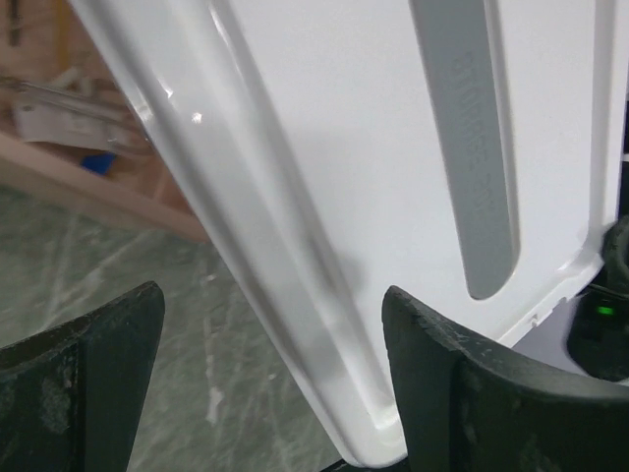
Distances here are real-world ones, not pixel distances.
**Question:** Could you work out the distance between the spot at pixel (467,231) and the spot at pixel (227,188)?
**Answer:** 122 millimetres

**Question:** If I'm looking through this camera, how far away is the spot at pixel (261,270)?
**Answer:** 139 millimetres

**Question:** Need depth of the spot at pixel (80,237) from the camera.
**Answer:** 350 millimetres

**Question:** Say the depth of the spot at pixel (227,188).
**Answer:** 125 millimetres

